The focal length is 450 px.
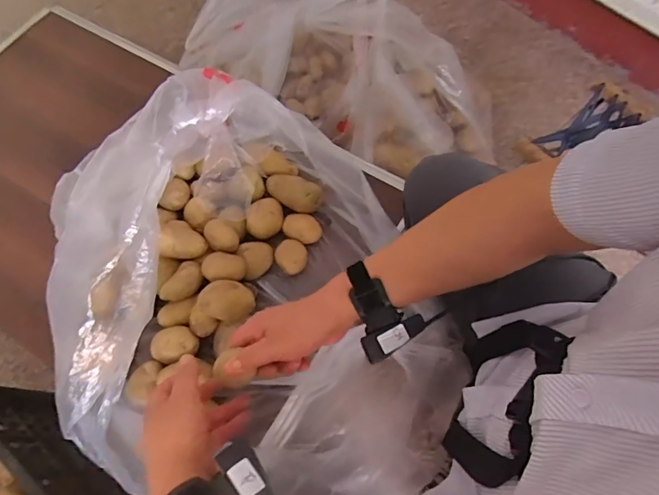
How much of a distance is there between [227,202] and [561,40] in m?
1.086

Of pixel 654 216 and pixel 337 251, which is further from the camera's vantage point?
pixel 337 251

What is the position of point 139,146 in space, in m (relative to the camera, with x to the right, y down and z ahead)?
(-0.236, -0.125, 0.552)

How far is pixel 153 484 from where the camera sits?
0.371 meters

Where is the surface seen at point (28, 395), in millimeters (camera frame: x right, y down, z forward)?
(-529, 260, 782)

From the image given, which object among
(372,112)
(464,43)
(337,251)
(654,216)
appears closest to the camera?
(654,216)

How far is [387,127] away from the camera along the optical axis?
100.9 centimetres

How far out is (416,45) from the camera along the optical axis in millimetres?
1003

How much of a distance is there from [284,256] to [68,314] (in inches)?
11.58

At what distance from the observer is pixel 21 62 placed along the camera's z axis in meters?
0.912

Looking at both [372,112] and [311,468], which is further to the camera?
[372,112]

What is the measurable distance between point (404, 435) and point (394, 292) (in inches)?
9.42

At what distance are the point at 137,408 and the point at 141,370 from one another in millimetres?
58

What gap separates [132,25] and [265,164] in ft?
3.417

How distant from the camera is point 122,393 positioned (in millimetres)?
616

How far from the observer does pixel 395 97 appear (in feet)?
3.360

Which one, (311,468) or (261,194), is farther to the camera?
(261,194)

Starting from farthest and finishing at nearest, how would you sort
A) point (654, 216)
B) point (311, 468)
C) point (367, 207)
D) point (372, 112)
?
point (372, 112) > point (367, 207) > point (311, 468) > point (654, 216)

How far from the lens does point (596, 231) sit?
1.155 ft

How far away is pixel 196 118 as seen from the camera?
0.549 metres

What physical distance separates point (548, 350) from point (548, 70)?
106.2 centimetres

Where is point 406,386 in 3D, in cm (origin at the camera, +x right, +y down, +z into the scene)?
(10.1, 18.3, 58.7)

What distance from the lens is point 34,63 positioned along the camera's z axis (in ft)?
2.999
